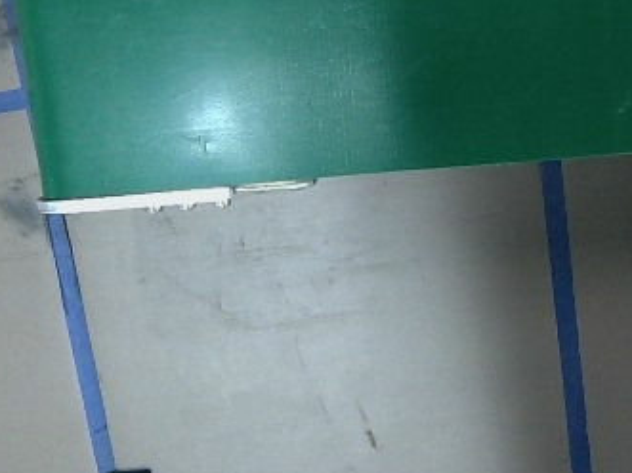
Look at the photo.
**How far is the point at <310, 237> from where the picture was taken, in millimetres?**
~434 millimetres

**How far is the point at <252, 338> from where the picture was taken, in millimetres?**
~449 millimetres

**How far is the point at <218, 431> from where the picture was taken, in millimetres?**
~463 millimetres

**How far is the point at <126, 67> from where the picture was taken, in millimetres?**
~352 millimetres

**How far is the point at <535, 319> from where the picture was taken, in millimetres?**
~433 millimetres

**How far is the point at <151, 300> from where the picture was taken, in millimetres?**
~449 millimetres

